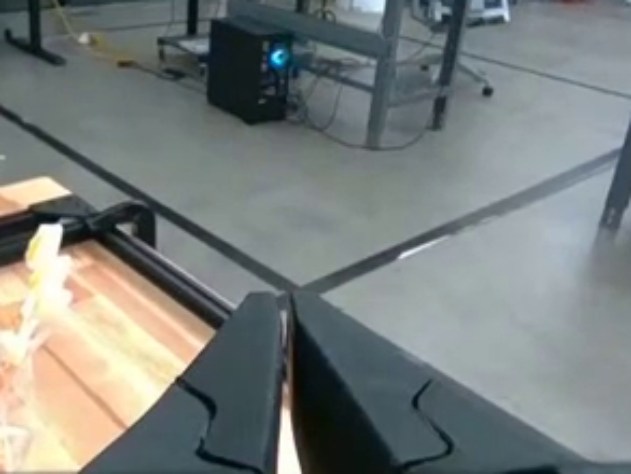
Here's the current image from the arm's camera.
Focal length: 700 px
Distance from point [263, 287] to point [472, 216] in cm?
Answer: 108
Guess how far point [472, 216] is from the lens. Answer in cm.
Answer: 299
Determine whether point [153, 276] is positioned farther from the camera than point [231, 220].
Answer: No.
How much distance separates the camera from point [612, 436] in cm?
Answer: 190
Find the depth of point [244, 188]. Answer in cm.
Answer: 299
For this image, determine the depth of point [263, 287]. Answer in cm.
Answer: 232
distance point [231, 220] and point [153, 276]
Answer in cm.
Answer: 201
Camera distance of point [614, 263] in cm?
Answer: 276
